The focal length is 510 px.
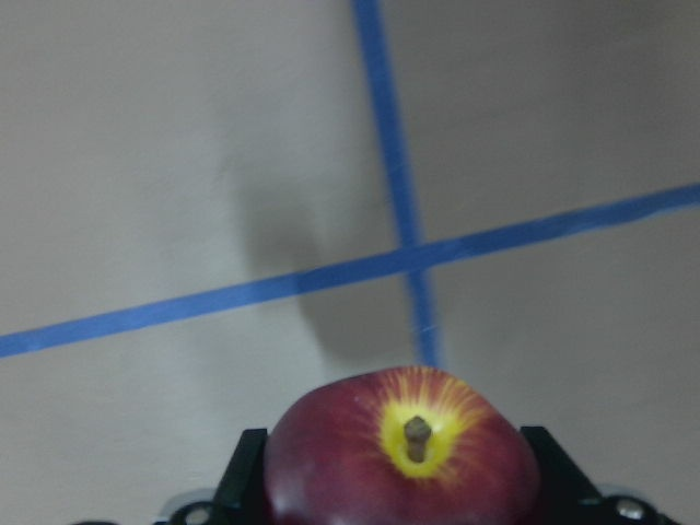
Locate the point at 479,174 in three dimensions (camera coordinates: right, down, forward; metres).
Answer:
(0.049, -0.035, 0.197)

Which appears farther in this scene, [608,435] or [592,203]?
[608,435]

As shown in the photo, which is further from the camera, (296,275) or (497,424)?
(296,275)

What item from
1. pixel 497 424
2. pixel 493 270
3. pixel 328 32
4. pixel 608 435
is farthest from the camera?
pixel 608 435

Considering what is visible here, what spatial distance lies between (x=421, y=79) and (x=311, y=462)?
0.453 ft

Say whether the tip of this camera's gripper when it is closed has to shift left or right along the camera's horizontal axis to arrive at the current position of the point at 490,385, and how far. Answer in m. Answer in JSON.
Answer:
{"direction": "right", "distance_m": 0.047}

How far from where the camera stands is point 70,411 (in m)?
0.22

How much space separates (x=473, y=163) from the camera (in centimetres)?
19.6

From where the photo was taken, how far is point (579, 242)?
0.669 feet

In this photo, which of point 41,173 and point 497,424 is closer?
point 497,424

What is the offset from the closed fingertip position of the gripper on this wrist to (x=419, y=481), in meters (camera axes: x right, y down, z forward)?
(0.003, -0.007, -0.043)

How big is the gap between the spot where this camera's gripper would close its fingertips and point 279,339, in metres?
0.07

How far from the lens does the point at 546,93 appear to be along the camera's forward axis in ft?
0.62

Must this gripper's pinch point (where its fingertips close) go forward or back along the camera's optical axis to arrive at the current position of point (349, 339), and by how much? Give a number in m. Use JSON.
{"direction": "forward", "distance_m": 0.054}

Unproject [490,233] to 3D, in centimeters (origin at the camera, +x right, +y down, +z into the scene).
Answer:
(5.5, -1.2, 20.3)

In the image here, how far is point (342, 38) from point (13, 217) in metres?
0.15

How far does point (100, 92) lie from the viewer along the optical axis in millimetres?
189

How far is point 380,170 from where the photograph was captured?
0.644 feet

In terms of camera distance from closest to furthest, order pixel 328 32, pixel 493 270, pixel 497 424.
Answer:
pixel 497 424
pixel 328 32
pixel 493 270

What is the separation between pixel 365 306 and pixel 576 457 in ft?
0.40

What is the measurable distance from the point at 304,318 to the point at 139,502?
0.394ft

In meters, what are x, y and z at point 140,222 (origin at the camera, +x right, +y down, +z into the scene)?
(-0.084, -0.017, 0.201)

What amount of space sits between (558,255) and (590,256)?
1.3 centimetres

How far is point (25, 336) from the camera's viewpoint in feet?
0.70

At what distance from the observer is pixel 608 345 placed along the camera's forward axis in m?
0.21

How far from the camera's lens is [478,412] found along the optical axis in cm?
13.3

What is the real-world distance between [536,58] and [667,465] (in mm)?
190
